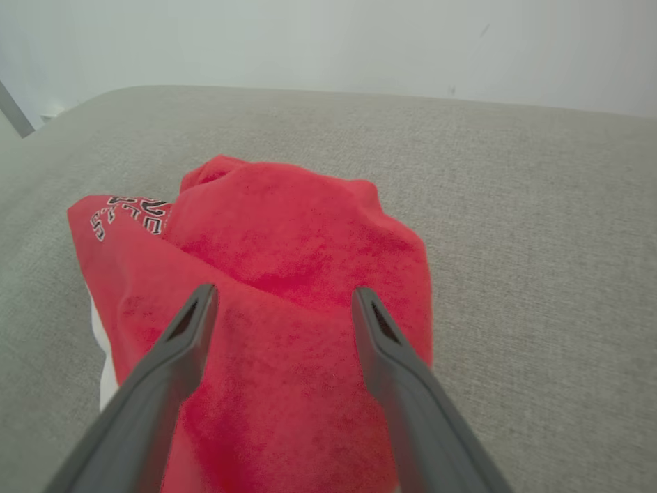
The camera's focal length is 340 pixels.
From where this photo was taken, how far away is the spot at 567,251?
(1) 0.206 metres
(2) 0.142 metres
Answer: 1
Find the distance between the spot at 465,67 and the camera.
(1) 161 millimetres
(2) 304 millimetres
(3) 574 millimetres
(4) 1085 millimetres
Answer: 3
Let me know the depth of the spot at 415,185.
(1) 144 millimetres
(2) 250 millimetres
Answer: 2
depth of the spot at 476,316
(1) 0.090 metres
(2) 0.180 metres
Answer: 2
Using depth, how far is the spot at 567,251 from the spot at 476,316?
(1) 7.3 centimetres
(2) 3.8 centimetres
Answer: 1
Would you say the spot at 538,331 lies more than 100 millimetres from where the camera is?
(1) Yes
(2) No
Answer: 1
